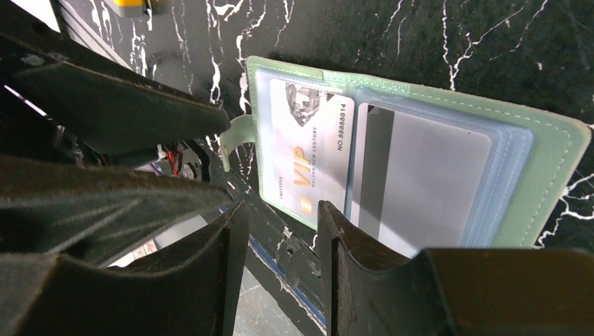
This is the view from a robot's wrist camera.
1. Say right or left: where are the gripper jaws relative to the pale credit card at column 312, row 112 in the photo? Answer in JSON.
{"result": "left"}
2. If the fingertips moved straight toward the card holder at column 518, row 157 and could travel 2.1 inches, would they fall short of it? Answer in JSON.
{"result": true}
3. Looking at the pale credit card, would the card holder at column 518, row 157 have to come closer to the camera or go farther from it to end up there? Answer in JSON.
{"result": "farther"}
